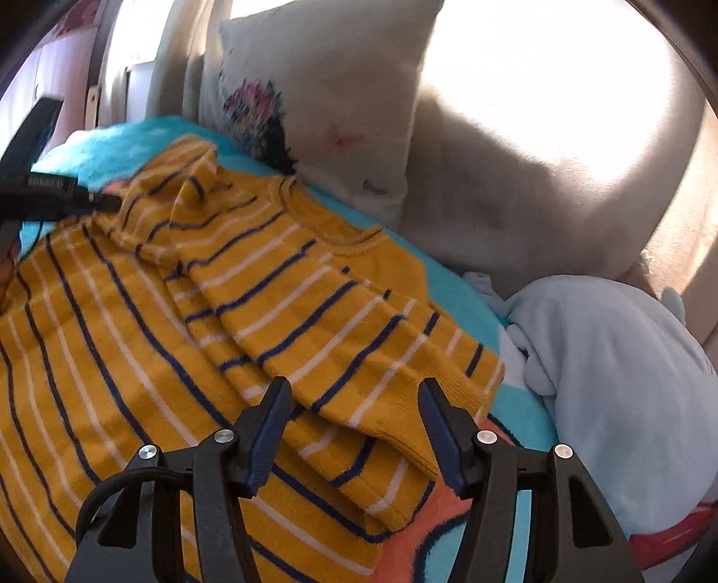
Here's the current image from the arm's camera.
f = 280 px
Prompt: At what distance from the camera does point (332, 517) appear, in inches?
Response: 4.8 inches.

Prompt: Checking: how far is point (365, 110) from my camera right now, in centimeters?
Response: 23.9 centimeters.

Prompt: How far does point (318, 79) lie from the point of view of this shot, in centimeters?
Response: 21.8 centimeters.

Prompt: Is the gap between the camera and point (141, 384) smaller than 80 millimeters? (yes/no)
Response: No.

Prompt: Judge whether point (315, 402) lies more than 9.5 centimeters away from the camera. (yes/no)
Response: Yes.

